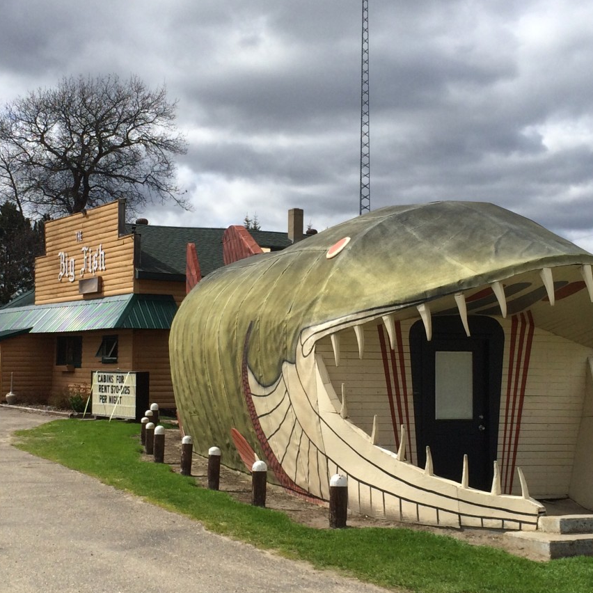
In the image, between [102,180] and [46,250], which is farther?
[102,180]

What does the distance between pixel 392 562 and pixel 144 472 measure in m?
5.49

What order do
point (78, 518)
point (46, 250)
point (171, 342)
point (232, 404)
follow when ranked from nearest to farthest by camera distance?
1. point (78, 518)
2. point (232, 404)
3. point (171, 342)
4. point (46, 250)

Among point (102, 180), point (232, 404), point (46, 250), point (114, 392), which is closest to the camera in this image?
point (232, 404)

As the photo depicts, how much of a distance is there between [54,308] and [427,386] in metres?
17.9

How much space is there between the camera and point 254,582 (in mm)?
6052

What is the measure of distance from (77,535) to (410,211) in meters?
5.23

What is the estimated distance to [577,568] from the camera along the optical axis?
6.59 m

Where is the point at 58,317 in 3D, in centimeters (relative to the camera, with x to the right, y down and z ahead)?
(-714, 62, 2396)

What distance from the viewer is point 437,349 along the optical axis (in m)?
9.43

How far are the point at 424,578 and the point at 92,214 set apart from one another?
63.2 ft

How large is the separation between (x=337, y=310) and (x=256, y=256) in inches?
210

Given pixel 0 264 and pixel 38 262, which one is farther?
pixel 0 264

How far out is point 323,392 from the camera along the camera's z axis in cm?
865

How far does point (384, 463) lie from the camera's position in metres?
8.12

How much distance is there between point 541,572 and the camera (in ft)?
21.1

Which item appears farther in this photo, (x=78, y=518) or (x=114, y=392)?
(x=114, y=392)

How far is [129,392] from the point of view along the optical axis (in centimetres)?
1930

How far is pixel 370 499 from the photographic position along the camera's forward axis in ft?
27.1

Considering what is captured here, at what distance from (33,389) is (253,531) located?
1928 cm

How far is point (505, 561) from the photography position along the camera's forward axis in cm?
670

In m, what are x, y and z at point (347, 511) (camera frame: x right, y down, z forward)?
(0.55, 2.31, 8.49)

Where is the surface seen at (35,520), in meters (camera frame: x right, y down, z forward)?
(-2.72, 2.33, 8.28)
